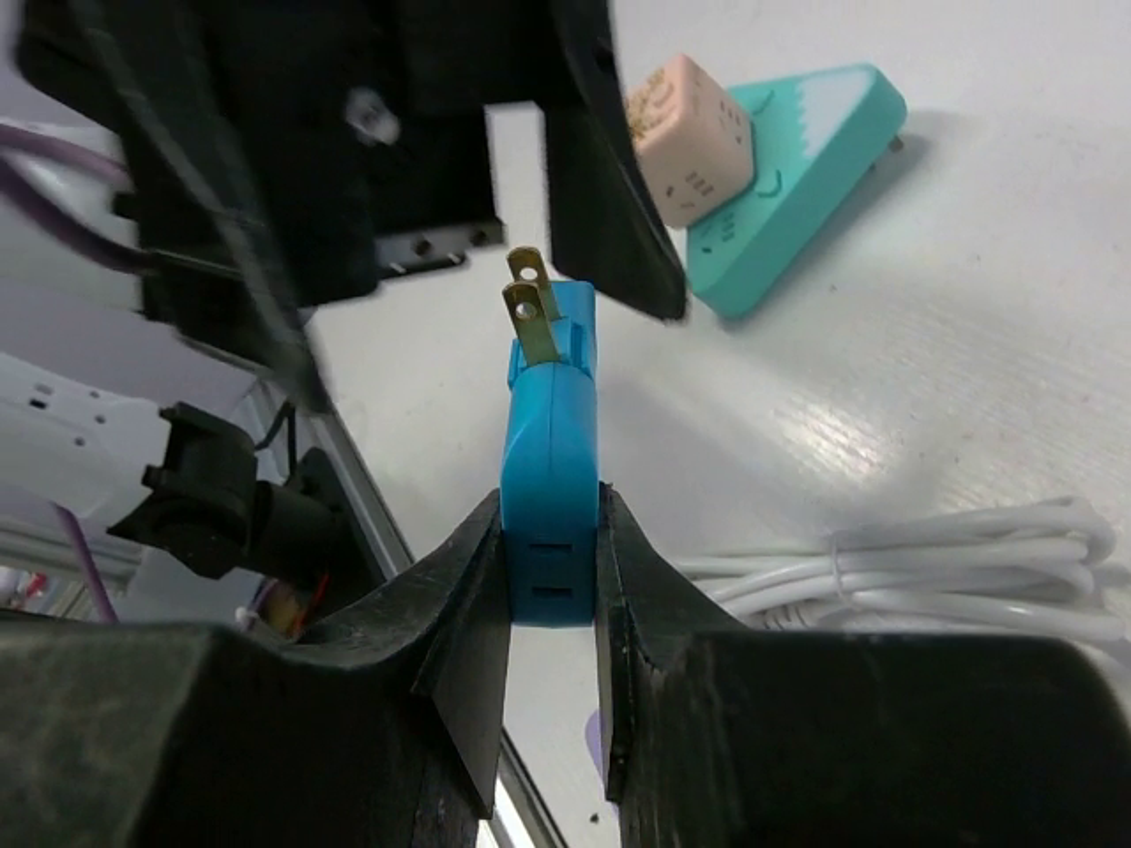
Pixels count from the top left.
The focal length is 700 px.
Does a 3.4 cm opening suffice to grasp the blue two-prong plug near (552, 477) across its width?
yes
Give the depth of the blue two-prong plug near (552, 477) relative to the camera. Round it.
~12 cm
